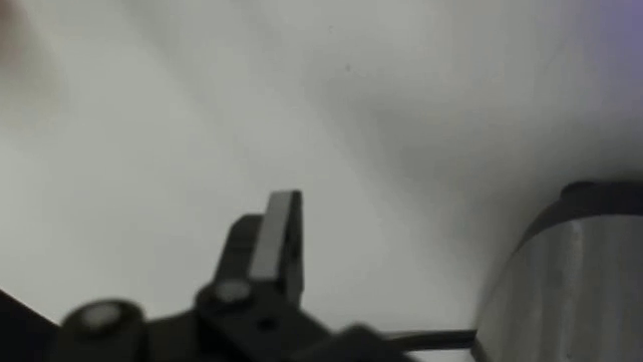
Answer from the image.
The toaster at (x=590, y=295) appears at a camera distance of 0.168 m.
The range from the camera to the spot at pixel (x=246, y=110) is 0.248 m.
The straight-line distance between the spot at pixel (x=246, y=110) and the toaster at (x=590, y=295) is 0.129 m.
